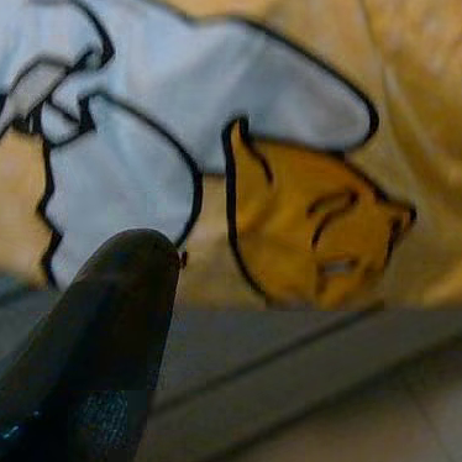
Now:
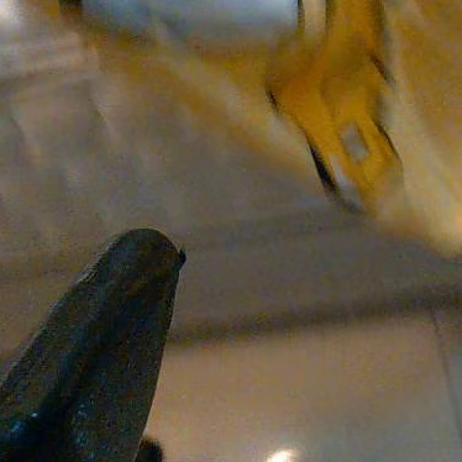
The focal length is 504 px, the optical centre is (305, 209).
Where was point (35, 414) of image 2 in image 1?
on the gripper
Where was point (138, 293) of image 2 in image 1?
on the gripper
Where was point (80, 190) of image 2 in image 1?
hidden
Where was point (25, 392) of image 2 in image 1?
on the gripper
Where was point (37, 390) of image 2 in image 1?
on the gripper
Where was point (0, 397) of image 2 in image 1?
on the gripper
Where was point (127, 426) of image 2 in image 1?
on the gripper
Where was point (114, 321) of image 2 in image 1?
on the gripper
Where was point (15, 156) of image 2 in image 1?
out of view
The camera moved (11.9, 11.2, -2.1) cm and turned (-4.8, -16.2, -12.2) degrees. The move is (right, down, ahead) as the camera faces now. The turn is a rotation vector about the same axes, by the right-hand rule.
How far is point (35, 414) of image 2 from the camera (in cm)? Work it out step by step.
Same point in image 1: it moves with the camera, so can't triangulate
Depth ≈ 5.6 cm
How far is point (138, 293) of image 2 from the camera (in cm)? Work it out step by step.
Same point in image 1: it moves with the camera, so can't triangulate
Depth ≈ 8.1 cm
